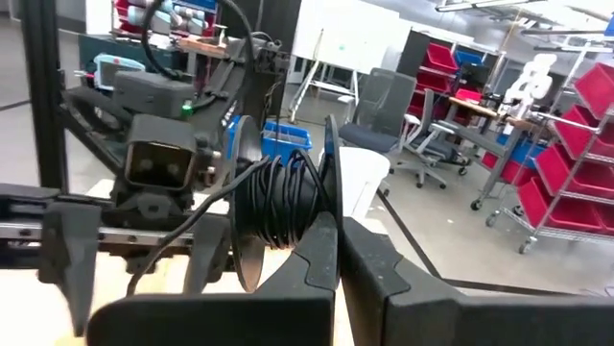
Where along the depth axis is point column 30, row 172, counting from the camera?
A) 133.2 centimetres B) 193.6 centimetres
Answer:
B)
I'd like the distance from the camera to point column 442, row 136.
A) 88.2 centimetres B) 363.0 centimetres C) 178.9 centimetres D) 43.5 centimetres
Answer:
B)
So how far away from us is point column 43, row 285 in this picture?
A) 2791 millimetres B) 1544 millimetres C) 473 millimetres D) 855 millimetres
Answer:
C)
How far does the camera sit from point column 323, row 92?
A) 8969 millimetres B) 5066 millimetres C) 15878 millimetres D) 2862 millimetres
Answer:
B)
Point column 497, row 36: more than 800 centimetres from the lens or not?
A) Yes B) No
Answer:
B)
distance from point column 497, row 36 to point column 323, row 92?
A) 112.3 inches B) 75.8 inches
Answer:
A)
